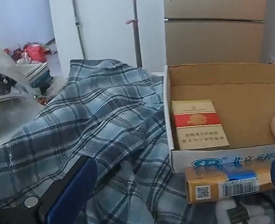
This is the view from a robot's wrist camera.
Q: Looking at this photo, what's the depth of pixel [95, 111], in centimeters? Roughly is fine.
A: 29
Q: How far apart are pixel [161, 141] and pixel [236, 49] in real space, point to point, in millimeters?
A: 909
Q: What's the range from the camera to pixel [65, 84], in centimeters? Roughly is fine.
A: 41
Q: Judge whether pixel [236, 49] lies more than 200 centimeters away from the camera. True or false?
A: False.
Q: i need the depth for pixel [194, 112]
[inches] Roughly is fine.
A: 10
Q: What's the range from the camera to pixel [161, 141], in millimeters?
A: 255
